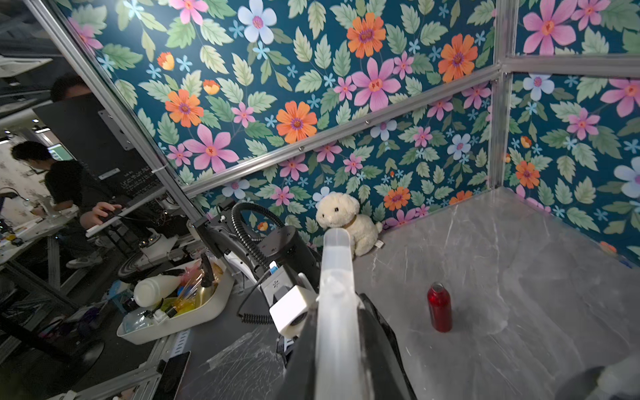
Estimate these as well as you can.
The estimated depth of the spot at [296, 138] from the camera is 26 in.
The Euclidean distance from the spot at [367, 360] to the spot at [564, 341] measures 25 in.
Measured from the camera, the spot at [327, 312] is 3 in away.
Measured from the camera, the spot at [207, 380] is 24 in away.
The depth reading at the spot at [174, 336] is 30 in.
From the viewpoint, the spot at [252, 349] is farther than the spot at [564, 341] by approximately 8 in.
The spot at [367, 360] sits 3 in from the camera.
